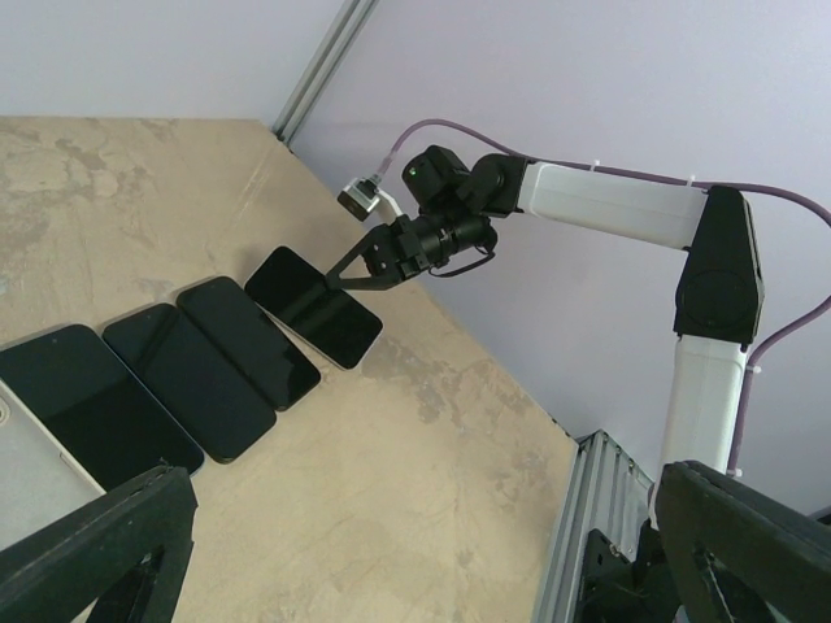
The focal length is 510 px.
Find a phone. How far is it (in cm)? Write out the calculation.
Pixel: (290, 288)
Opposite edges: (261, 266), (367, 349)
Size in pixels = sqrt((367 - 261)^2 + (349 - 266)^2) = 135 px
Physical size ≈ 14.4 cm
Depth = focal length * physical size / size in pixels = 510 * 14.4 / 135 = 54.4 cm
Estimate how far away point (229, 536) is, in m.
0.362
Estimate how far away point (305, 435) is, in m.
0.460
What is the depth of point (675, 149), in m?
0.658
